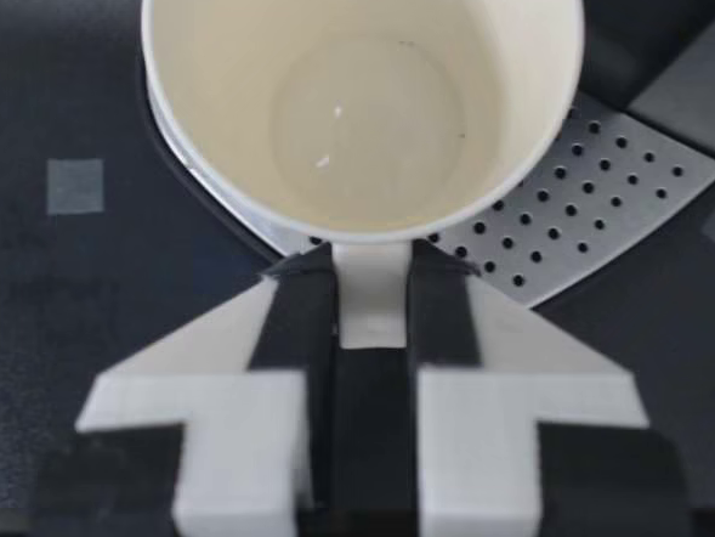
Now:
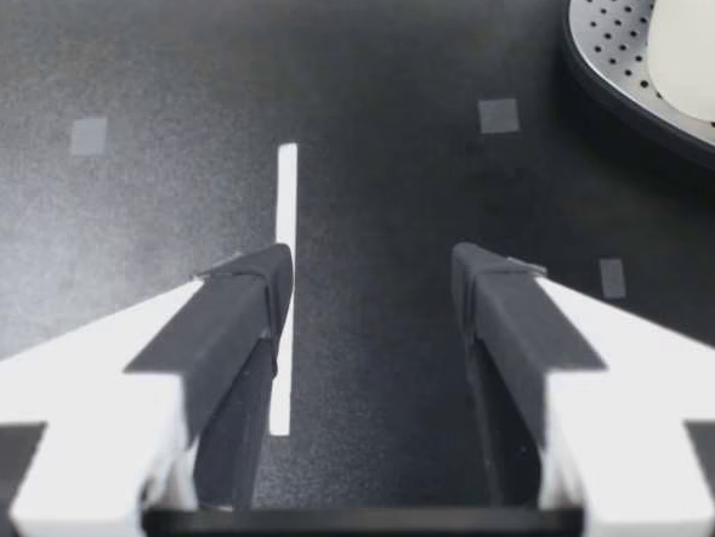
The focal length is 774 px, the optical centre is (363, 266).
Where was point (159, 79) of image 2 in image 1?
out of view
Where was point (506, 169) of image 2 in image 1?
[77, 275]
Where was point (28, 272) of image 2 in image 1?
out of view
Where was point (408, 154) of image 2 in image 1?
out of view
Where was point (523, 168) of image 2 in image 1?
[102, 274]
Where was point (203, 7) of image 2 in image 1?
out of view
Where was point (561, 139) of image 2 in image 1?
[163, 229]
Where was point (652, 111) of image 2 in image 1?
[253, 228]
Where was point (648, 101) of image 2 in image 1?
[250, 211]
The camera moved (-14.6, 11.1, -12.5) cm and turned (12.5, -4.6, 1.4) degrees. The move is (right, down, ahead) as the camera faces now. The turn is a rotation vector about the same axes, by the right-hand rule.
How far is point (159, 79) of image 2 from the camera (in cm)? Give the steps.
In image 1: out of view, so can't triangulate
Estimated depth: about 41.8 cm
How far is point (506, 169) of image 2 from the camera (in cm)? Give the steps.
In image 1: (77, 275)
Lens distortion: small
Without the rotation = (77, 275) rotated by (-12.5, 4.6, -1.4) degrees = (142, 451)
Disparity in x = 142 - 506 = -364 px
Pixels from centre = 142 - 363 = -221 px
Depth = (focal length * move right - pixels from centre * move ahead) / disparity = (774 * (-14.6) - (-221) * (-12.5)) / (-364) = (-11300.4 - 2762.5) / (-364) = -14062.9 / (-364) = 38.6 cm
